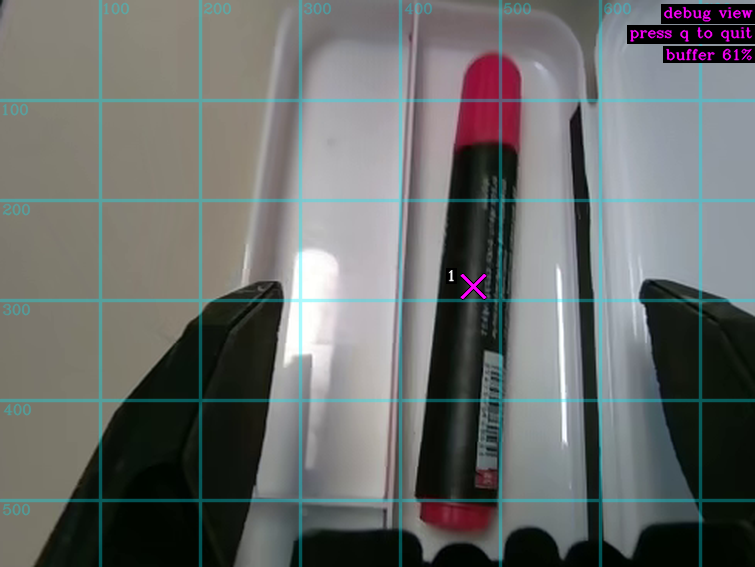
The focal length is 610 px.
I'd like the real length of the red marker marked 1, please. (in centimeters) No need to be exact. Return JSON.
{"value_cm": 12}
